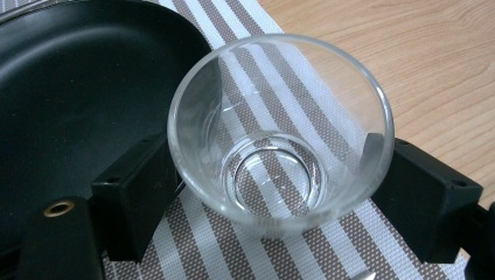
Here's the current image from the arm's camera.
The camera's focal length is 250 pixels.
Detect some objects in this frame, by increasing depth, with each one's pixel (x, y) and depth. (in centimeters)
- striped placemat: [190, 240], 14.7 cm
- black plate: [82, 83], 19.4 cm

